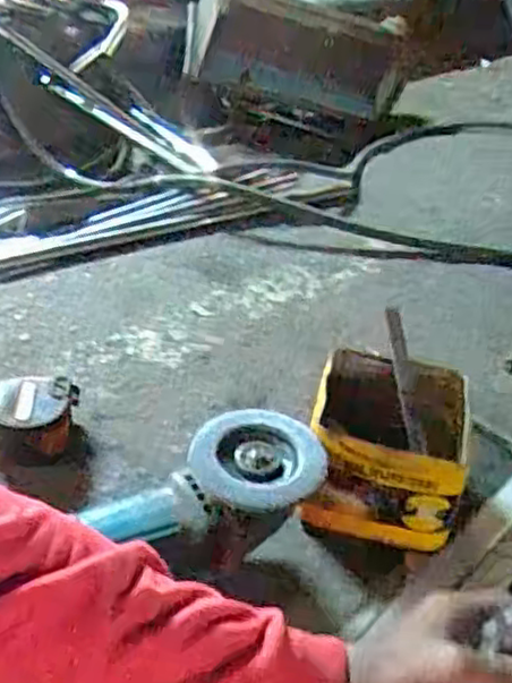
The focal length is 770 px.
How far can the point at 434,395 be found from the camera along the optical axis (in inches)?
23.81

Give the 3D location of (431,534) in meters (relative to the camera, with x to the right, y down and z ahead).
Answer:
(0.127, 0.140, 0.561)

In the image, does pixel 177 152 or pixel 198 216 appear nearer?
pixel 198 216

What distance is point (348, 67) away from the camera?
132.8 centimetres

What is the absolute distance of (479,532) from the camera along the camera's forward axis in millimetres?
592

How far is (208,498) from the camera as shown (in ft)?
1.68

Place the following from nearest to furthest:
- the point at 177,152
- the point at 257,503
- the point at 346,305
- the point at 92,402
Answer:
the point at 257,503 → the point at 92,402 → the point at 346,305 → the point at 177,152

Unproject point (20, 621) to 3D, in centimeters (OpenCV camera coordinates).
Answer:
(-10.0, 11.9, 32.4)

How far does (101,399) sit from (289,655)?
14.31 inches

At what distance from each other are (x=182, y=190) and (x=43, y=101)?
34.2 centimetres

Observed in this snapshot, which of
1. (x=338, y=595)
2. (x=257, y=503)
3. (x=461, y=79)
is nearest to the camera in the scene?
(x=257, y=503)

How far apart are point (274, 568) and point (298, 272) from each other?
418 mm

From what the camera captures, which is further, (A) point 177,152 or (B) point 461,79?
(B) point 461,79

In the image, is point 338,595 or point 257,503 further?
point 338,595

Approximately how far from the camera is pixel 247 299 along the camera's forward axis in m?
0.83

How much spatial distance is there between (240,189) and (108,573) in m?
0.72

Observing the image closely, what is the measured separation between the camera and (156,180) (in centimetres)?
103.2

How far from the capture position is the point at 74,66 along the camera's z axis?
1.21 metres

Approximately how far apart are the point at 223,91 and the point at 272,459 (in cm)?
105.0

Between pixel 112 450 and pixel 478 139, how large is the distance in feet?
3.03

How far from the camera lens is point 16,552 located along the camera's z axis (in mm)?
330

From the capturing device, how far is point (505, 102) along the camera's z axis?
5.151 feet

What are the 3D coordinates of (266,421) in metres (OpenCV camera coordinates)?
(0.008, 0.057, 0.545)
